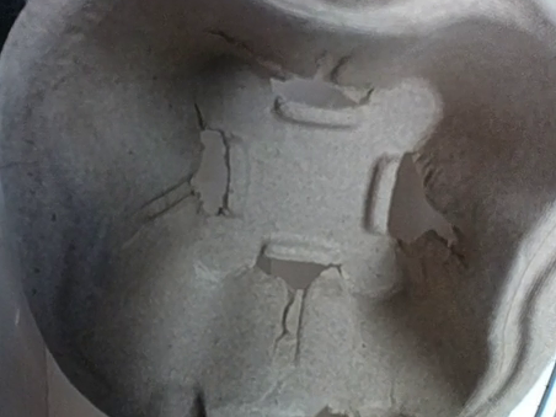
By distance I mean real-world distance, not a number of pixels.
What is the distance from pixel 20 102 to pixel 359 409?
91mm

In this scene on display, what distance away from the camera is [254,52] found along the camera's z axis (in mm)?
70

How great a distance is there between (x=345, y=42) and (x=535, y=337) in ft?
0.201

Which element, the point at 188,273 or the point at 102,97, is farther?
the point at 188,273

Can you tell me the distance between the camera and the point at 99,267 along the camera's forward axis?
7.9 centimetres

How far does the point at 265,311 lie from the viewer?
0.310ft

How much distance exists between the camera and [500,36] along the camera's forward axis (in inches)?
2.14

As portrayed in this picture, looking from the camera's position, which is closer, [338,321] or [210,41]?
[210,41]

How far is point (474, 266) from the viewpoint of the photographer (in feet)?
0.240

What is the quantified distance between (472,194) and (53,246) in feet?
0.255

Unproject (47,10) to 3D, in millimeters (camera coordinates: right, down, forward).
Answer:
(-35, -31, 53)

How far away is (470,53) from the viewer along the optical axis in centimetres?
6.0

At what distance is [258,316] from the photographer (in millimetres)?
94

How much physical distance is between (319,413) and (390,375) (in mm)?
18

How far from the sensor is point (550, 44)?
0.051 m

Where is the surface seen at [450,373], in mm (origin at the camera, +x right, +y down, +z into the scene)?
(36, 34, 78)

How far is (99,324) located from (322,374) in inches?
1.96

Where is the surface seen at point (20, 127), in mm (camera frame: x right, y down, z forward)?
(-41, -14, 58)

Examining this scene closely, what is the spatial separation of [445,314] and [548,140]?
41mm

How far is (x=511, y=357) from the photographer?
68 millimetres
